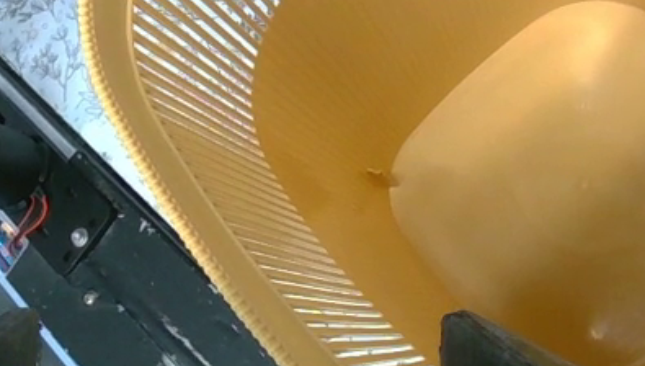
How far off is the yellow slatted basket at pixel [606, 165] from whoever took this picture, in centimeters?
44.0

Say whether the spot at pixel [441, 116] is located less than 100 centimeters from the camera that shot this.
Yep.

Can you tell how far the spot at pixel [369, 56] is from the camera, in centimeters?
37.9

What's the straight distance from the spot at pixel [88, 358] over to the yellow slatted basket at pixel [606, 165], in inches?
15.0

